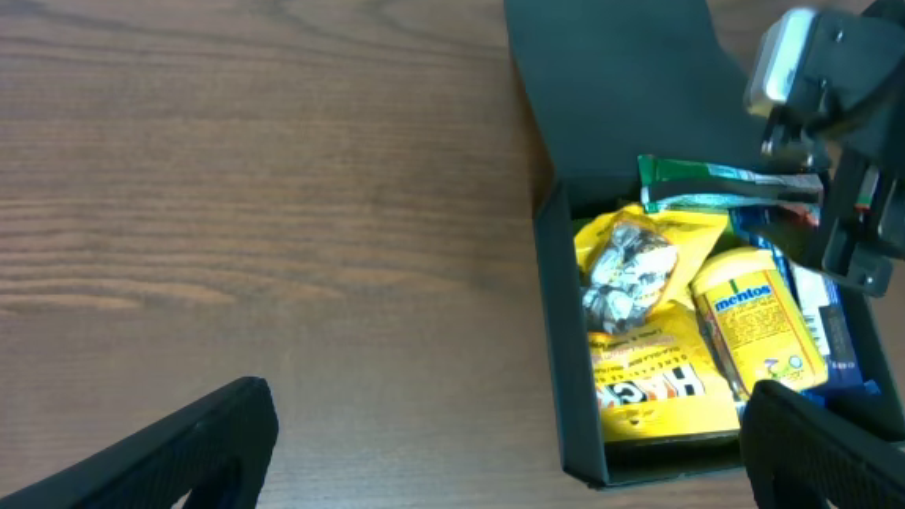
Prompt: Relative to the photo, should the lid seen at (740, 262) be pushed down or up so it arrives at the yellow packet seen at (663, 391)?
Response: down

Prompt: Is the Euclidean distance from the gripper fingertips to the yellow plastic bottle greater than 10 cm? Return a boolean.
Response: True

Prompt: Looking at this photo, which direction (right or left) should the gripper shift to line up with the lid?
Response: right

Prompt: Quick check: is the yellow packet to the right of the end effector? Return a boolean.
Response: True

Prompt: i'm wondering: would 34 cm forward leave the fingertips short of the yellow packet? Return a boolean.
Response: False

